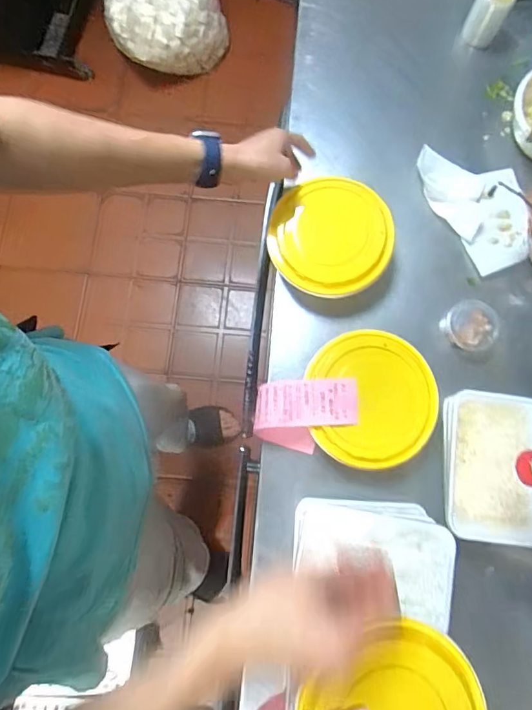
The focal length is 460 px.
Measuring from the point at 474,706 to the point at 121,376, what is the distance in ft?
1.524

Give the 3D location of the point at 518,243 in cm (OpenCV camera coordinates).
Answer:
(38.2, -17.2, 65.7)

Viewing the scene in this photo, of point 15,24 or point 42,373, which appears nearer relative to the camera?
point 42,373

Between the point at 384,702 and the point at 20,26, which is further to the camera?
the point at 20,26

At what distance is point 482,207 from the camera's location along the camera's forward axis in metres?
0.657

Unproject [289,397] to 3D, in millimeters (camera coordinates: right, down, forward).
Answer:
(30, 49, 570)

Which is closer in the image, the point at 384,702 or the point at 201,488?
the point at 384,702

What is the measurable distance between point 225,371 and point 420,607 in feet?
3.281

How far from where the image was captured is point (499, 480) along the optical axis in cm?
54.0

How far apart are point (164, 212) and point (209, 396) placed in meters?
0.641

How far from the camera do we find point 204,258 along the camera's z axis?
1492 mm

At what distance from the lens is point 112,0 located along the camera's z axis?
140.5 centimetres

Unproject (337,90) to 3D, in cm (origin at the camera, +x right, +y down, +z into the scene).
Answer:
(11.9, -43.8, 70.6)

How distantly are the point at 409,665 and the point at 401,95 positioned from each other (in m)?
0.773

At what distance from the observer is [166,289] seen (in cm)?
148.6

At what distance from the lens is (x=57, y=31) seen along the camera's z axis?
151.4 cm

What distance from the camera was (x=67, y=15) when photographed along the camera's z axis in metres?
1.486

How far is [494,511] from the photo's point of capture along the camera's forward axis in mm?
538

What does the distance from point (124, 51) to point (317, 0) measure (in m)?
1.095

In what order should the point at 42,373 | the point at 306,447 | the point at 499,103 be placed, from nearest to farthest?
1. the point at 42,373
2. the point at 306,447
3. the point at 499,103

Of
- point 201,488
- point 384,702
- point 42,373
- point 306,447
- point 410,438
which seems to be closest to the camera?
point 42,373

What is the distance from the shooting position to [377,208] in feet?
1.922

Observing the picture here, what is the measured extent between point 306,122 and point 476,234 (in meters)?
0.327
